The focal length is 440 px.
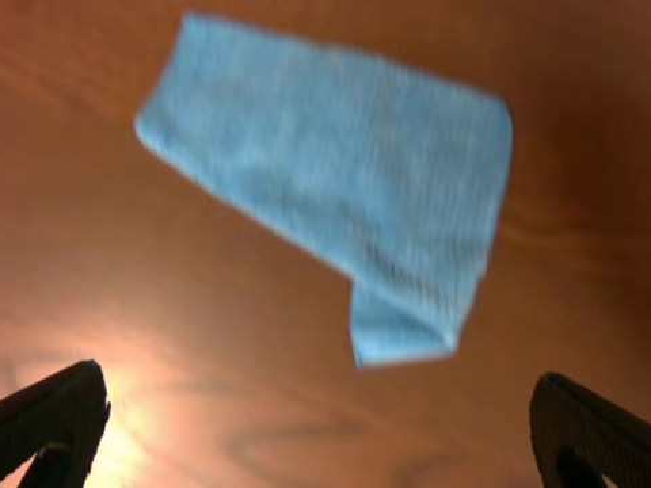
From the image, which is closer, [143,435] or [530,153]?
[143,435]

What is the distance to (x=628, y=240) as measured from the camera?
381 mm

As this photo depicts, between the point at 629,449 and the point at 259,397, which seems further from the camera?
the point at 259,397

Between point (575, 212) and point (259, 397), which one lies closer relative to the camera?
point (259, 397)

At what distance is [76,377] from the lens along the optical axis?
84 millimetres

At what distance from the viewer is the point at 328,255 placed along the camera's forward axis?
342mm

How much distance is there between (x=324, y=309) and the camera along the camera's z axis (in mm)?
361

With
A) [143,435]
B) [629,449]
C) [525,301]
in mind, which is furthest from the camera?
[525,301]

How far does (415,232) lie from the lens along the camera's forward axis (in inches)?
13.98

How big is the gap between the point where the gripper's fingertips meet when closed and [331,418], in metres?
0.28

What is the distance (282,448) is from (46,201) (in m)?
0.28

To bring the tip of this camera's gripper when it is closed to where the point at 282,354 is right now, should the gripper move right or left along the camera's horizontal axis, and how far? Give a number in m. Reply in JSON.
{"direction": "left", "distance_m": 0.032}

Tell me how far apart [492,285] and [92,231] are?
33.4 cm

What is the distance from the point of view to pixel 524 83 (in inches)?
15.19

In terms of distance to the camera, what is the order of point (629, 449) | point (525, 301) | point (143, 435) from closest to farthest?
point (629, 449), point (143, 435), point (525, 301)

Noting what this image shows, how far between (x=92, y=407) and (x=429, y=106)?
34.7 cm

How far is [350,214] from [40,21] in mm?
310

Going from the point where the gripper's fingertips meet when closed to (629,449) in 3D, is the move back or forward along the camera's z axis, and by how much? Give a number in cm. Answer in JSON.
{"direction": "back", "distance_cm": 2.8}

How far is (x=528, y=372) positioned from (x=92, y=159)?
0.40m

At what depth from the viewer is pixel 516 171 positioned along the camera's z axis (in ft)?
1.25

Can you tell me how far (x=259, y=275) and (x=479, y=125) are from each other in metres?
0.22

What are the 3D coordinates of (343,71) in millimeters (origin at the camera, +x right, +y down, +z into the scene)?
(15, -143, 364)

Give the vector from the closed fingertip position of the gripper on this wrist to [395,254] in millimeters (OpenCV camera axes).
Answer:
(57, -26, 252)

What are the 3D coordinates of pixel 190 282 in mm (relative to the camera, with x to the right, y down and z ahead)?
(-110, 31, 356)

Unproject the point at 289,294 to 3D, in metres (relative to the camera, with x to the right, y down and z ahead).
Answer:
(-0.029, 0.042, 0.360)

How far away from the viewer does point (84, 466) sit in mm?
87

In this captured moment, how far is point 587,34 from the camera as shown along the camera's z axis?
1.290 feet
